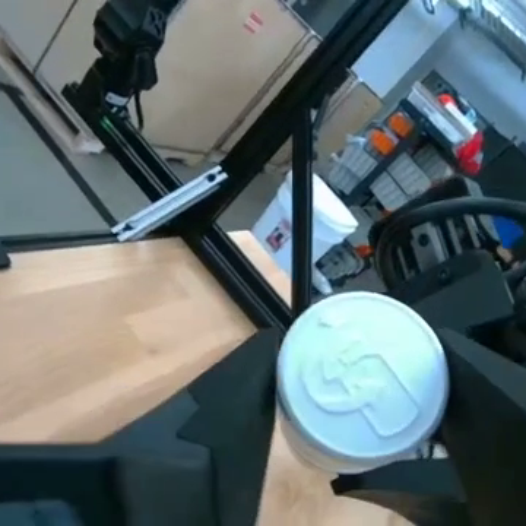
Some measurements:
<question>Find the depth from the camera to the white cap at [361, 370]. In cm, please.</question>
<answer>9.1cm.</answer>
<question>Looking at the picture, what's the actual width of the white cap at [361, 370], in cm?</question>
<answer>3.3cm.</answer>
